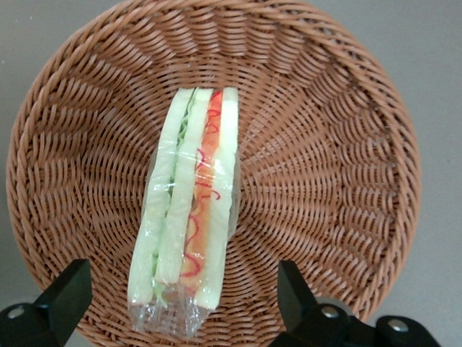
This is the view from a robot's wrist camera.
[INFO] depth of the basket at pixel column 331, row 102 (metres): 0.239
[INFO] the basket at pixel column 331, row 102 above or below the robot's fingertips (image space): above
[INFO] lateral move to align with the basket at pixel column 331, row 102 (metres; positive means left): -0.104
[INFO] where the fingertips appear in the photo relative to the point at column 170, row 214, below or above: below
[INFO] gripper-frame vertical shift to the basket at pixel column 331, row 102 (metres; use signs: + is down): -0.085
